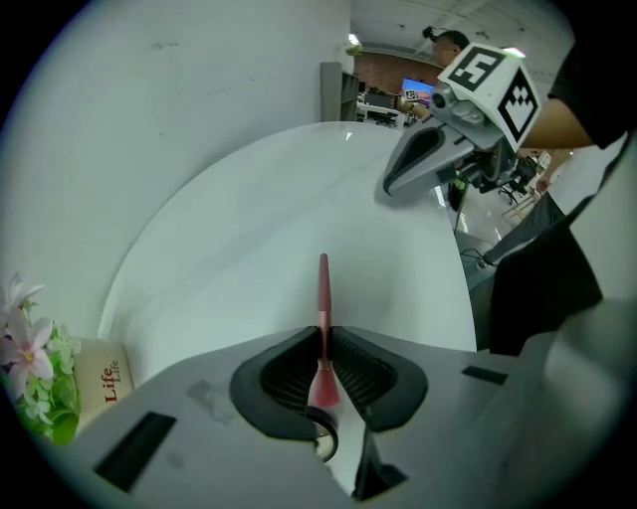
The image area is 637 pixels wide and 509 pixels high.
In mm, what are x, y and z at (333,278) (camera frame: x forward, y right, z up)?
(146, 13, -25)

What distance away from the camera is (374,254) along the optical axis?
160 millimetres

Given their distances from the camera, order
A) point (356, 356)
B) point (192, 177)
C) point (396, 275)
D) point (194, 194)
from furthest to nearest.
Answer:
point (192, 177) > point (194, 194) > point (396, 275) > point (356, 356)

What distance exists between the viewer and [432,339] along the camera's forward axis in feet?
0.365

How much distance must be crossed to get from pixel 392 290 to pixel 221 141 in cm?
51.0

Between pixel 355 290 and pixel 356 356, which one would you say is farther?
pixel 355 290

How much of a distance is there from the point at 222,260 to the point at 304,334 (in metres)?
0.130

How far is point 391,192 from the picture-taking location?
0.159 m

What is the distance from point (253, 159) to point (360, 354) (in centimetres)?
38.7

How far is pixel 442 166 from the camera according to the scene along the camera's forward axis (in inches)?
4.32

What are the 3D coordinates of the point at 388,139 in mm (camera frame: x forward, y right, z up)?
(364, 204, 344)

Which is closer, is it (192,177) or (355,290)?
(355,290)

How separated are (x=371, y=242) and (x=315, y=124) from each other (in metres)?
0.523

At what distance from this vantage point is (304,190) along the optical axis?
0.721ft

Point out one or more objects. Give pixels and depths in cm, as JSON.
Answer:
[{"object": "pink makeup brush", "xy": [322, 288], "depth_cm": 12.7}]

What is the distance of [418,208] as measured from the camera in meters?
0.201

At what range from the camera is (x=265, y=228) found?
0.596 ft

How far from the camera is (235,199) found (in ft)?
0.707
